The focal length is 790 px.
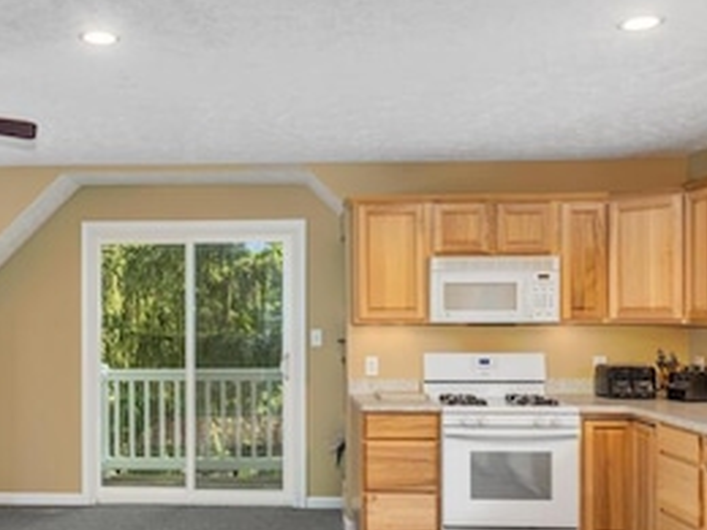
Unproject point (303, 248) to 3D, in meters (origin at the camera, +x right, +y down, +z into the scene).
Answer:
(-0.41, -0.12, 5.97)

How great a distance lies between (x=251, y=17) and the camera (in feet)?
9.09

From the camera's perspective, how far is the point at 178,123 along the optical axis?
165 inches

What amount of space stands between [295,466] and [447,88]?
10.6ft

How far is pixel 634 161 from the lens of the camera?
566 cm

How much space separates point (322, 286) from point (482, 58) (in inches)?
114

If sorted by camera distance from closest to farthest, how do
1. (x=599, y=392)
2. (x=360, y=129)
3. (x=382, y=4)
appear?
(x=382, y=4) < (x=360, y=129) < (x=599, y=392)

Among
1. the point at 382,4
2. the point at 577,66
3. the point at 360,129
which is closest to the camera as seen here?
the point at 382,4

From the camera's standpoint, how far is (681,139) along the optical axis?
512 cm

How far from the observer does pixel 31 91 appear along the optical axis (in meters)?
3.48

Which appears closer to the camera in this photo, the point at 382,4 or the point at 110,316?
the point at 382,4

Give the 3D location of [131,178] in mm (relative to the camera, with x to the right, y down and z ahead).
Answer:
(-1602, -621, 5526)

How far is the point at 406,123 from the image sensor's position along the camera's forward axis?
441cm

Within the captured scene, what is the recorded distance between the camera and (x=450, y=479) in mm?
4698

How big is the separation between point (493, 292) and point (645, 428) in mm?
1167

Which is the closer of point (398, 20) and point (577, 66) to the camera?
point (398, 20)

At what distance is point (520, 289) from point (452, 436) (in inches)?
42.9

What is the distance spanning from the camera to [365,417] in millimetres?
4752

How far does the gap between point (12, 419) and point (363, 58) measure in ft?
13.2

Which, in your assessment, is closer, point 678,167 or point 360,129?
point 360,129

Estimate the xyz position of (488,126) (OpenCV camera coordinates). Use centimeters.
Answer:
(70, -75, 455)

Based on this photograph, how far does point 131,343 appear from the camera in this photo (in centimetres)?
584

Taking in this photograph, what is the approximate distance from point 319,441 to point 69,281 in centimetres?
224
